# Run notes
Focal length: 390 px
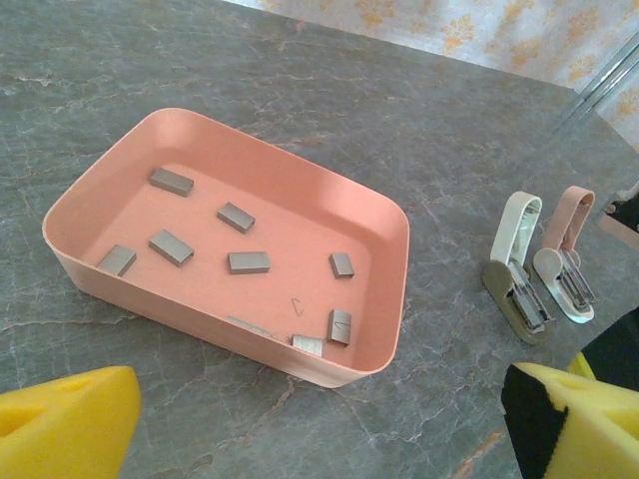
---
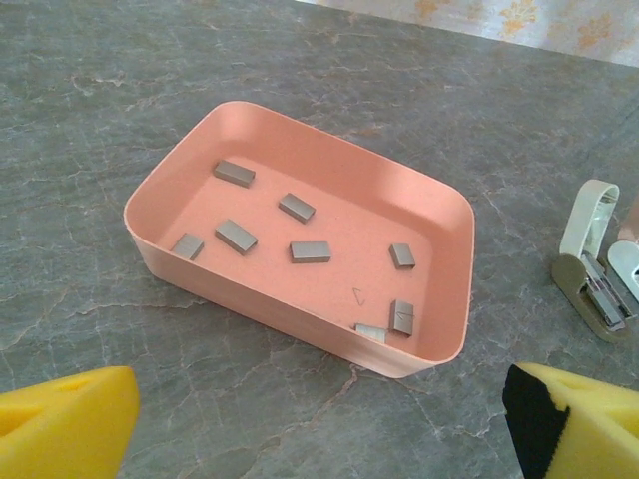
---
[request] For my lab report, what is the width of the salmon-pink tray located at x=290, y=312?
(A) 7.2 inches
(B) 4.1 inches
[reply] (A)
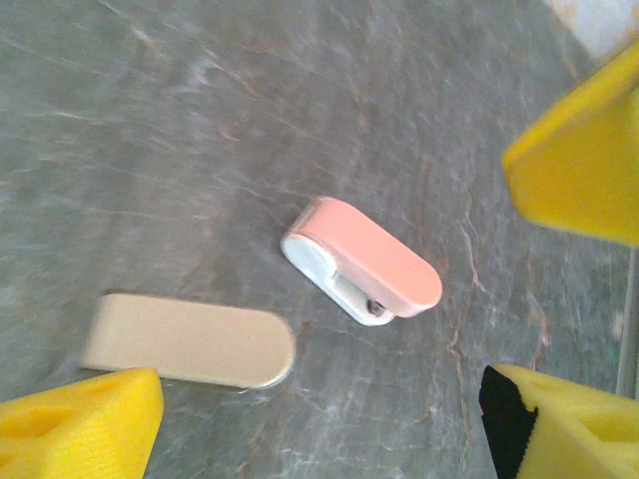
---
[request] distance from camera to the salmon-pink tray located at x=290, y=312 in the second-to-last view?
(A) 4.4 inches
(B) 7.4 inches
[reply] (B)
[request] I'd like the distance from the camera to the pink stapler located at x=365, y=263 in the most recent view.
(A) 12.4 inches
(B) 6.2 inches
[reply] (B)
